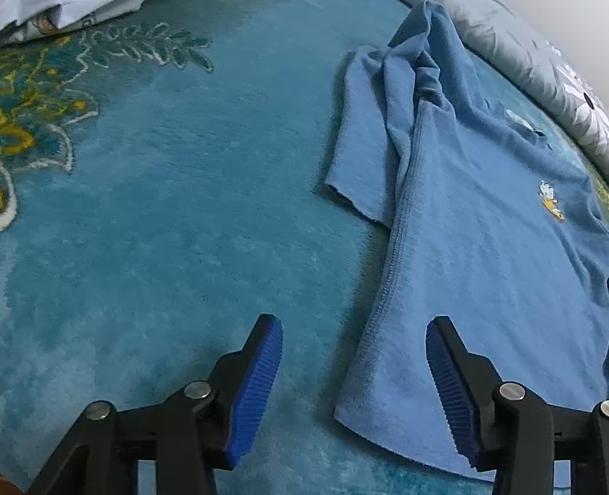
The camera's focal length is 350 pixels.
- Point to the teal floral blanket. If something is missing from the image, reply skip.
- (x=143, y=198)
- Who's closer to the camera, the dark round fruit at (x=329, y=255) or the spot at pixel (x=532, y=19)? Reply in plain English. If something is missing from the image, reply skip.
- skip
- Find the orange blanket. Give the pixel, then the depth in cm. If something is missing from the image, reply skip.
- skip
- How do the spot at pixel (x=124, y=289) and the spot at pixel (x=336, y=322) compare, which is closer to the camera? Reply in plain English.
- Comparing the spot at pixel (x=124, y=289) with the spot at pixel (x=336, y=322), the nearer to the camera is the spot at pixel (x=124, y=289).
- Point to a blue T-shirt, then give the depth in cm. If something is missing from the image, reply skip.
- (x=489, y=239), 25.4 cm
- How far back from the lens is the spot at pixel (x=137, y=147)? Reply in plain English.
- Along the camera's viewing axis, the spot at pixel (x=137, y=147) is 16.9 cm out.
